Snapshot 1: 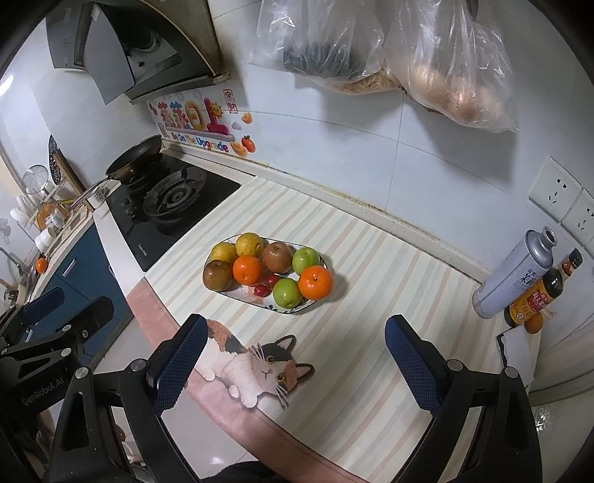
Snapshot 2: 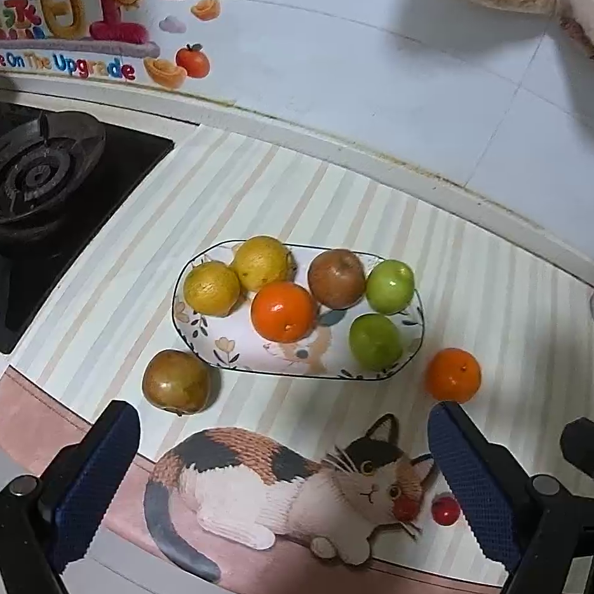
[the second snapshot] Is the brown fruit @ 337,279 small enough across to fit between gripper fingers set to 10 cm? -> Yes.
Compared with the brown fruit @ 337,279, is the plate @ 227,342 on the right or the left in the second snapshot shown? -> Left.
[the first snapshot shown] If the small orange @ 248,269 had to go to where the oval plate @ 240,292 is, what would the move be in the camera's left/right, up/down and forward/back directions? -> Left: 2.4 cm, down: 5.2 cm, forward: 2.8 cm.
